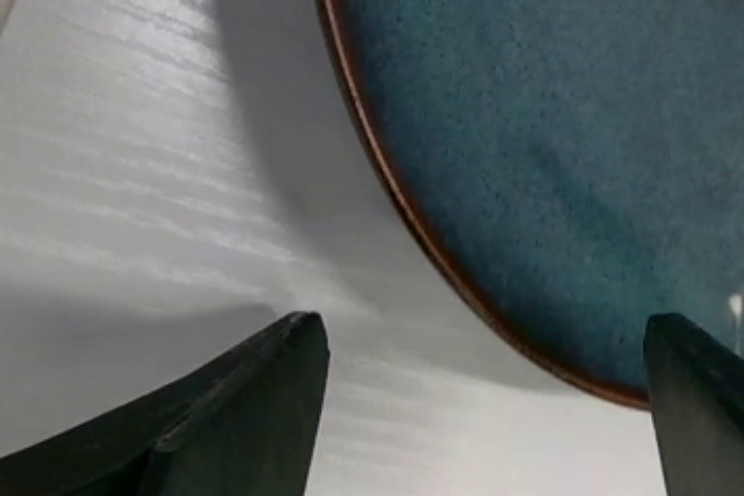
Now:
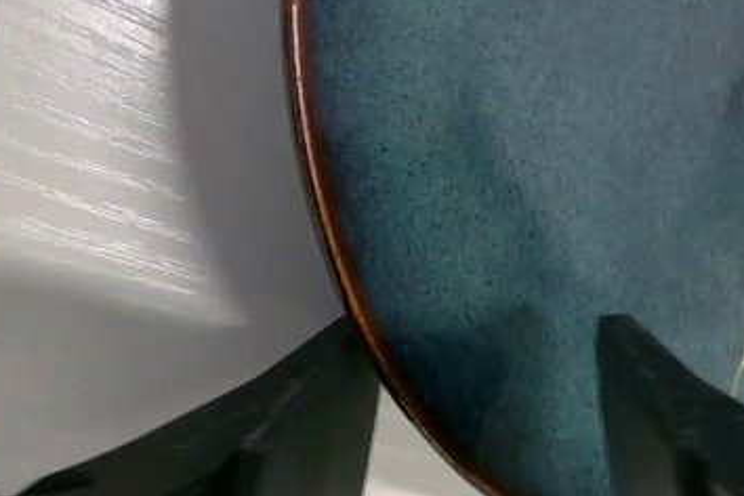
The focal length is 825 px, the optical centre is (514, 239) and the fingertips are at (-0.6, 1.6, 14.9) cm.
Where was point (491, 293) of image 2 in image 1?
[506, 165]
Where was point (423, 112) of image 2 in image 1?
out of view
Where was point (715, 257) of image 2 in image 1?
[723, 146]
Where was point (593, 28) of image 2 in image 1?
out of view
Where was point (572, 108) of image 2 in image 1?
out of view
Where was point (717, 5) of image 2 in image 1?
out of view
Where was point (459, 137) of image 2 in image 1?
[468, 16]
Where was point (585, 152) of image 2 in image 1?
[589, 39]
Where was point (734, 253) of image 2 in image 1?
[741, 143]
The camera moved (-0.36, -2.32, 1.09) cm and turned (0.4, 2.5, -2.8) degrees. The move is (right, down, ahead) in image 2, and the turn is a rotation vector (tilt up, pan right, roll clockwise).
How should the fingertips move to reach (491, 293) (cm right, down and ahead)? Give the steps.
Same point in image 1: (506, 165)
Lens distortion: small
Corrected for the turn = (506, 165) rotated by (-0.4, -2.5, 2.8) degrees = (473, 170)
Shift in y = 170 − 293 = -123 px
Pixels from centre = 170 − 239 = -69 px
Depth = (focal length × move down − pixels from centre × move ahead) ÷ shift = (825 × (-2.32) − (-69) × 1.09) ÷ (-123) = (-1914 − (-75.21)) ÷ (-123) = -1838.79 ÷ (-123) = 14.9 cm
Right of the camera = (x − centre x) × depth ÷ focal length = (491 − 514) × 14.9 ÷ 825 = -0.4 cm
Down from the camera = (y − centre y) × depth ÷ focal length = (293 − 239) × 14.9 ÷ 825 = 1.0 cm
From the fingertips = (right, down, depth) − fingertips = (-0.4, 1.0, 14.9) − (-0.6, 1.6, 14.9) = (0.2, -0.6, 0.0) cm
Between the fingers? yes
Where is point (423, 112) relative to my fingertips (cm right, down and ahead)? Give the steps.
Same point in image 1: out of view, so can't triangulate
Estimated depth ≈ 13.5 cm
Right of the camera = (x − centre x) × depth ÷ focal length = (423 − 514) × 13.5 ÷ 825 = -1.5 cm
Down from the camera = (y − centre y) × depth ÷ focal length = (112 − 239) × 13.5 ÷ 825 = -2.1 cm
From the fingertips = (right, down, depth) − fingertips = (-1.5, -2.1, 13.5) − (-0.6, 1.6, 14.9) = (-0.9, -3.7, -1.4) cm
Between the fingers? no
